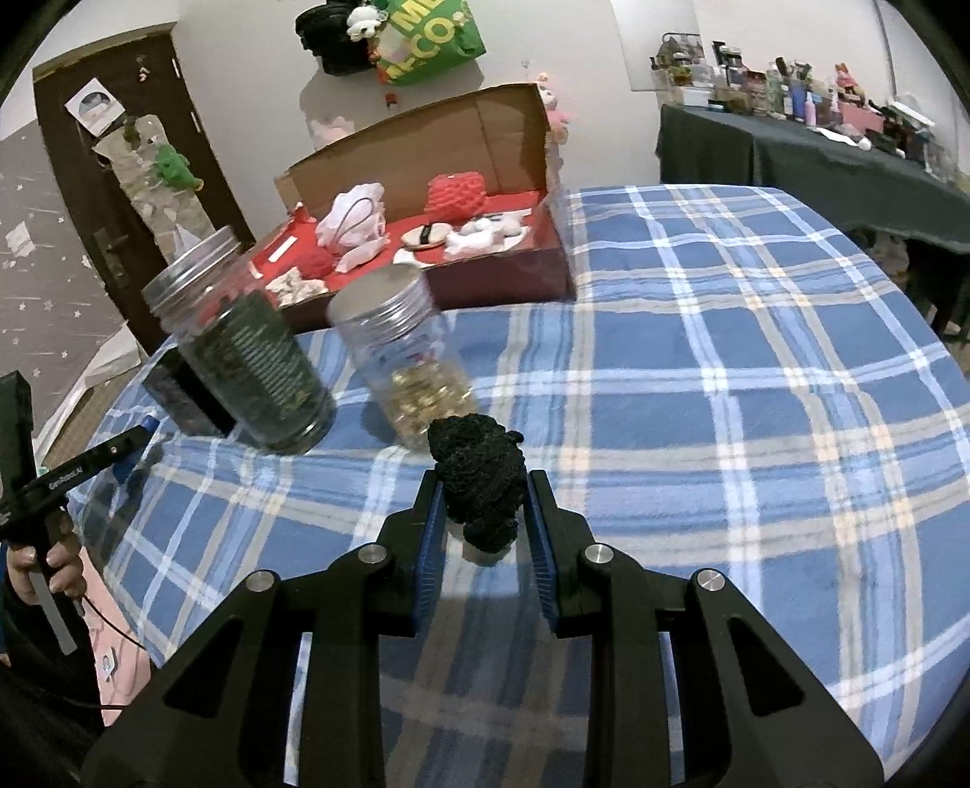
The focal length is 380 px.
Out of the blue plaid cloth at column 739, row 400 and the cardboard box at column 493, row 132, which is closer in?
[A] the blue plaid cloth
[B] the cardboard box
[A]
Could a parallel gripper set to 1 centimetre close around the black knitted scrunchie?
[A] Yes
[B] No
[B]
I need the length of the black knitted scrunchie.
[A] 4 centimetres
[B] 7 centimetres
[A]
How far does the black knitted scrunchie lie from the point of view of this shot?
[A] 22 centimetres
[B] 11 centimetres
[B]
